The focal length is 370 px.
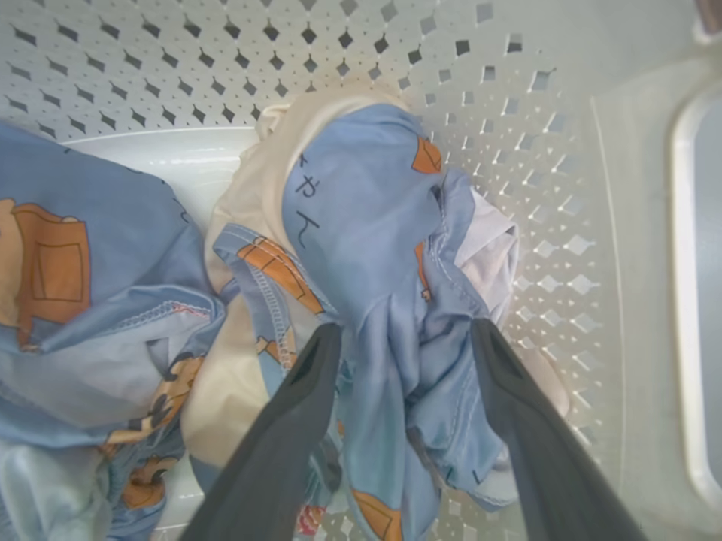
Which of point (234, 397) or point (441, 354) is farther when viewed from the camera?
point (234, 397)

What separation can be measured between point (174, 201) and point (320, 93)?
7.3 cm

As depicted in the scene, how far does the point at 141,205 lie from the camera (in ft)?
0.48

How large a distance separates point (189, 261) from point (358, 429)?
3.61 inches

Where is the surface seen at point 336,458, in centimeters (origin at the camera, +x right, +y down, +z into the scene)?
(-0.8, 6.1, 12.3)

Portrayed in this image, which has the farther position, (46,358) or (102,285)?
(102,285)

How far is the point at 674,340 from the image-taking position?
0.275ft

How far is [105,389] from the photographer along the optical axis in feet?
0.37

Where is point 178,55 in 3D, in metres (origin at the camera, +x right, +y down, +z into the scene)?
(-0.059, -0.070, 0.124)

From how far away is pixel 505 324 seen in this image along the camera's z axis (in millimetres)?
134

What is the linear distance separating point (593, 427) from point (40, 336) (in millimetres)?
160

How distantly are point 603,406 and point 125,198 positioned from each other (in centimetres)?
17.5

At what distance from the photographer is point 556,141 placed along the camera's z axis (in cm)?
10.4

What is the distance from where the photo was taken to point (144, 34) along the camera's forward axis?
114mm

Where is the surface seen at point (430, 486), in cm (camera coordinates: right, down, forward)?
(2.2, 6.7, 11.5)

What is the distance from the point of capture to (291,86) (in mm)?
140

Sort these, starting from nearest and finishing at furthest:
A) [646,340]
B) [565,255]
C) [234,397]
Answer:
[646,340], [565,255], [234,397]

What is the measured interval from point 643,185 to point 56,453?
162 millimetres

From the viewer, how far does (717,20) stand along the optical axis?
0.208 ft

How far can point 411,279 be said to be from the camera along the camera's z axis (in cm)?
10.8

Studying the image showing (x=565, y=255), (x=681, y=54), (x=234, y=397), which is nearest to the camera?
(x=681, y=54)

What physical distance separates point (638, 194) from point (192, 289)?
0.468ft

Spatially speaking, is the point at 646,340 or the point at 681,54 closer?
the point at 681,54
